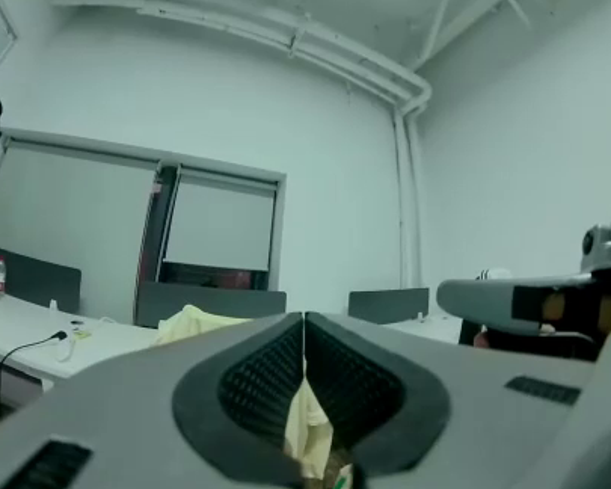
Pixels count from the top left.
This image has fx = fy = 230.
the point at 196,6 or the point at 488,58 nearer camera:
the point at 196,6
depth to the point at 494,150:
1.35m
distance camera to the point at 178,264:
1.40m
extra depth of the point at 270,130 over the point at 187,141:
0.22m
